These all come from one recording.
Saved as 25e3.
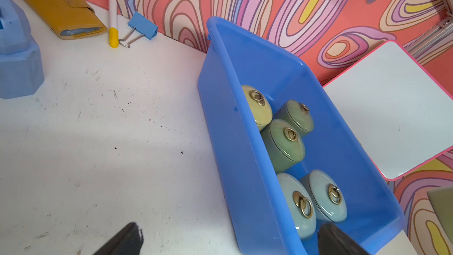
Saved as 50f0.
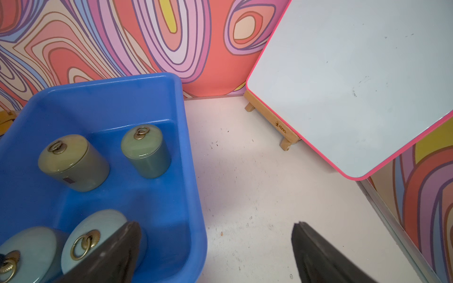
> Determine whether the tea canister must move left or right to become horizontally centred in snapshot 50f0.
right
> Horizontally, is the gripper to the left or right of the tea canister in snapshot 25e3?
left
